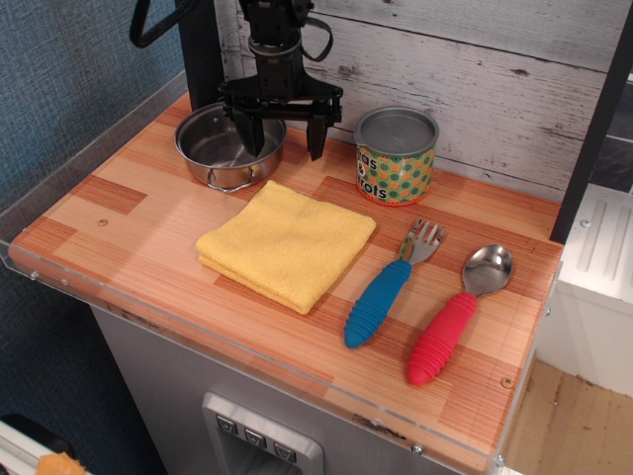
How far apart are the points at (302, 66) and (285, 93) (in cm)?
3.9
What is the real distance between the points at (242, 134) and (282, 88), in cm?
6.0
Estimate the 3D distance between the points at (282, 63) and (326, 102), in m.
0.053
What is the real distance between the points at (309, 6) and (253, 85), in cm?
7.9
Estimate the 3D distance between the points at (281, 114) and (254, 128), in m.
0.029
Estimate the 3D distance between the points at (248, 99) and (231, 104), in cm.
1.5
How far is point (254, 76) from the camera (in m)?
0.501
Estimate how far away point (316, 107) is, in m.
0.492
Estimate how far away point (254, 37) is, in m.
0.445
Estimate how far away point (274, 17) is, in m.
0.428
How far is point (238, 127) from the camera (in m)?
0.508
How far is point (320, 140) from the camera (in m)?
0.507
